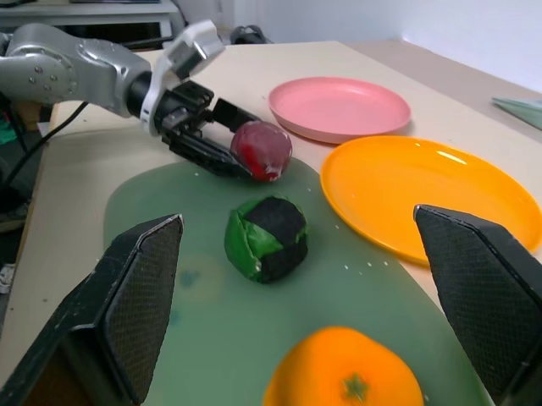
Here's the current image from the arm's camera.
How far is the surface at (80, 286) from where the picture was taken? 6.2 centimeters
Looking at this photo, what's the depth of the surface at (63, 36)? 30.9 centimeters
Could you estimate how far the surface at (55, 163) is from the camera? 35.9 centimeters
